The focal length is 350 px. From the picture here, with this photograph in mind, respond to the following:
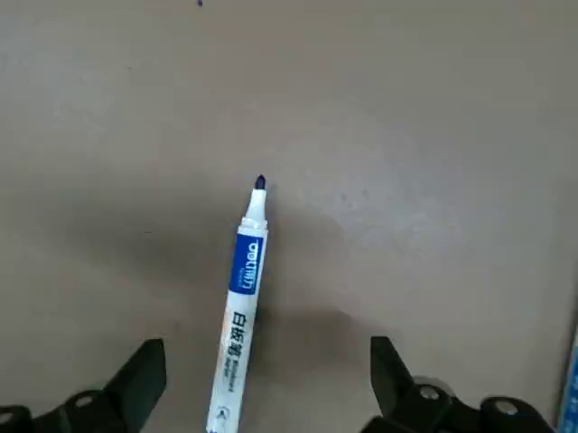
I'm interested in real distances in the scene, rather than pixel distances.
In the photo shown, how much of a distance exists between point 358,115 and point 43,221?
0.17 m

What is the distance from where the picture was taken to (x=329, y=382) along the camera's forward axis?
17.9 centimetres

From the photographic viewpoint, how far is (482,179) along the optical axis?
17.9 cm

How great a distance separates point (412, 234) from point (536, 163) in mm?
73

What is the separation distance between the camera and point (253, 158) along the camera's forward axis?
0.591ft

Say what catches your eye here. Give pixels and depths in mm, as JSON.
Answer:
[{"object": "marker", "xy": [241, 289], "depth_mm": 167}]

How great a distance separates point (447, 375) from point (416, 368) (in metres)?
0.02

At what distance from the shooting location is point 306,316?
179 millimetres

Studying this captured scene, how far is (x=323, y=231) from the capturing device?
17.9 centimetres

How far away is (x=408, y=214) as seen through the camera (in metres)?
0.18

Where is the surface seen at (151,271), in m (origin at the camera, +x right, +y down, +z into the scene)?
(-0.072, 0.028, 0.181)

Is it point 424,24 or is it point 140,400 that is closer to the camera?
point 140,400

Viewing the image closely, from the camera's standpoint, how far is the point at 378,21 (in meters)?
0.18

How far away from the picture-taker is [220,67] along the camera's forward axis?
0.18 meters

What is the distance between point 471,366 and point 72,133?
0.24m

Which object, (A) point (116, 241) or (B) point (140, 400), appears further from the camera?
(A) point (116, 241)

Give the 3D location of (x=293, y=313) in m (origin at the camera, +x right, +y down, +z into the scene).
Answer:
(0.002, 0.049, 0.180)
